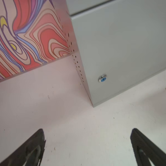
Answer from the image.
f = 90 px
Check which of the cell floor at [69, 107] and the round lock at [102, 78] is farther from the camera. Reply in plain English. -> Comparing the round lock at [102, 78] and the cell floor at [69, 107], the more distant object is the cell floor.
Check which of the spot at pixel [112, 12] and the spot at pixel [153, 139] is farther from the camera. Reply in plain English. -> Comparing the spot at pixel [153, 139] and the spot at pixel [112, 12], the more distant object is the spot at pixel [153, 139].
Check which of the spot at pixel [155, 63] and the spot at pixel [2, 58] is farther from the camera. Reply in plain English. -> Comparing the spot at pixel [2, 58] and the spot at pixel [155, 63], the more distant object is the spot at pixel [2, 58].
Check which of the spot at pixel [92, 32] and the spot at pixel [157, 53] is farther from the camera. Reply in plain English. -> Comparing the spot at pixel [157, 53] and the spot at pixel [92, 32], the more distant object is the spot at pixel [157, 53].
